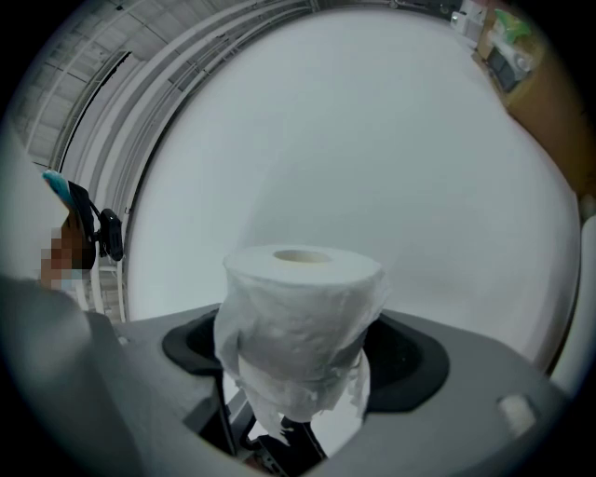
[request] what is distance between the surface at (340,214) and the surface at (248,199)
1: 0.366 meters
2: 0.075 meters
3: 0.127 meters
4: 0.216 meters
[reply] 4
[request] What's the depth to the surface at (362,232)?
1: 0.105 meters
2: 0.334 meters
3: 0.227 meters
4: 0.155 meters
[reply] 3
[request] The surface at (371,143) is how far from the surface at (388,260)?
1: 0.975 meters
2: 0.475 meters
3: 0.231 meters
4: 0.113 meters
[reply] 3
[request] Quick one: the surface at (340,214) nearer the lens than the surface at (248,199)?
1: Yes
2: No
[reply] 1
